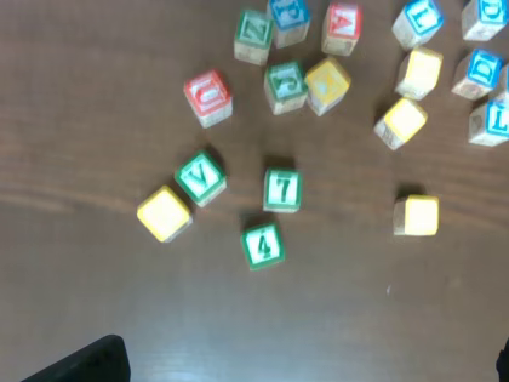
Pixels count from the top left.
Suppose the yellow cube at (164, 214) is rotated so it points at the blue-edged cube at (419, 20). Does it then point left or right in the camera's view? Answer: Right
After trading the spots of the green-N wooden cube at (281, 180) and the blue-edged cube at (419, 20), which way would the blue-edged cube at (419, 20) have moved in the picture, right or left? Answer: Left
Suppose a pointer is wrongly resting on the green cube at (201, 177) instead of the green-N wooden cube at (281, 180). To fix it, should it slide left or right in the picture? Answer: Right
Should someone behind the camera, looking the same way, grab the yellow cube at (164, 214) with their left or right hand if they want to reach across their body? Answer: Right
